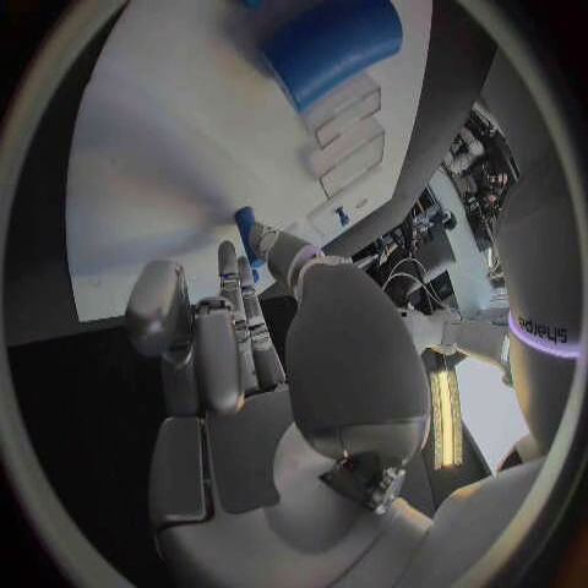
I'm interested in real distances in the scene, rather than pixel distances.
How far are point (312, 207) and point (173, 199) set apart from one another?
157 millimetres

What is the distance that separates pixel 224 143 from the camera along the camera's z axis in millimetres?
80

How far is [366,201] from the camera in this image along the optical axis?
23.9cm

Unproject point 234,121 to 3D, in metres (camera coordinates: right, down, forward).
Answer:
(-0.031, -0.078, 0.071)

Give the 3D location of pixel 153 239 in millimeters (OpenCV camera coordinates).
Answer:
(-110, -35, 104)

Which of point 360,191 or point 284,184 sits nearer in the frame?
point 284,184

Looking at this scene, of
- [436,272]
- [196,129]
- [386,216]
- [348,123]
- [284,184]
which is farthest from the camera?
[436,272]

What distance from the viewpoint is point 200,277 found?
0.655 feet

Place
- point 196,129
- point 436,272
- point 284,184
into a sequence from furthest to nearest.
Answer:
1. point 436,272
2. point 284,184
3. point 196,129

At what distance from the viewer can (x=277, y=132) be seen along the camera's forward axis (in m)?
0.091

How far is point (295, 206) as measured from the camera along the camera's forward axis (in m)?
0.179

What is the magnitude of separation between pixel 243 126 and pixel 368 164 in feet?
0.392

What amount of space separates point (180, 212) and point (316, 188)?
0.135m

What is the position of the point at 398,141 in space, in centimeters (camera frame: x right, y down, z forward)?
(13.0, -14.6, 14.0)

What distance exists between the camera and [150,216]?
0.285 ft

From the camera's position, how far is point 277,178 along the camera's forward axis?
0.421 feet

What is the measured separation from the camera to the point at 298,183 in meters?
0.146

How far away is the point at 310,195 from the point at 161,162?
0.480 ft

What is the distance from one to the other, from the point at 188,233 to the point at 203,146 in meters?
0.069

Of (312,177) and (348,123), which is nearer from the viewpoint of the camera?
(348,123)

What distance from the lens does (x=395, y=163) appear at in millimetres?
180

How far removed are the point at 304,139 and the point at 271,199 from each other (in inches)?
2.24

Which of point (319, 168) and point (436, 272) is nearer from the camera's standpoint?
point (319, 168)
